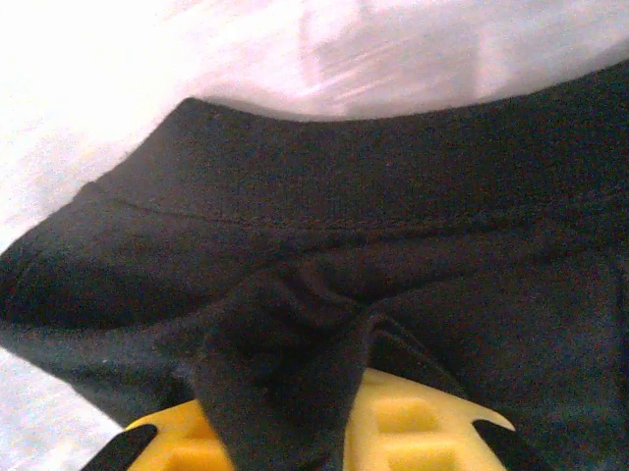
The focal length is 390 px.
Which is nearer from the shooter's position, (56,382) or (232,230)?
(232,230)

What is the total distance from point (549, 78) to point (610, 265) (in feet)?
0.15

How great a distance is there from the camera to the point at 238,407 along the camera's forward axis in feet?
0.24

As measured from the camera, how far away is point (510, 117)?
7.5cm

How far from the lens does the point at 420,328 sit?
9.1 cm

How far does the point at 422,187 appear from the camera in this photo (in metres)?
0.08

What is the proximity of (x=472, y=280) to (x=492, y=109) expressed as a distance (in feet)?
0.12

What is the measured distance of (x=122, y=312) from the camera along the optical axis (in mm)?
99

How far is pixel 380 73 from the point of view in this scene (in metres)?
0.07

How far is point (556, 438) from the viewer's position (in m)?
0.10

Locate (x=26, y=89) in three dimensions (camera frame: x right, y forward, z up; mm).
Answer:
(-61, 82, 32)

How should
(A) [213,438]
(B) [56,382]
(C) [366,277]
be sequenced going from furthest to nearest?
(B) [56,382], (C) [366,277], (A) [213,438]

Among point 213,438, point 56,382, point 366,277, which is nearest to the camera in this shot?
point 213,438

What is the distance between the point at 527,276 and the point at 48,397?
142 mm

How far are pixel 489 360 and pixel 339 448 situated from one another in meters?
0.05

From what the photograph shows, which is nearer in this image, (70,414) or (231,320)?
(231,320)

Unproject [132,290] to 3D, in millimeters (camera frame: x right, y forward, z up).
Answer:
(-45, 98, -14)

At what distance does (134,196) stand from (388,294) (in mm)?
64

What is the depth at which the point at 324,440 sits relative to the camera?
65 millimetres

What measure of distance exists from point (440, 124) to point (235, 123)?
4.3cm

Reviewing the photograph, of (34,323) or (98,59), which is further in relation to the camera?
(34,323)

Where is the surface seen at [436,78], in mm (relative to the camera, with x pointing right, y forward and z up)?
(23, 69, 28)

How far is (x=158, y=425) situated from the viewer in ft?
0.23
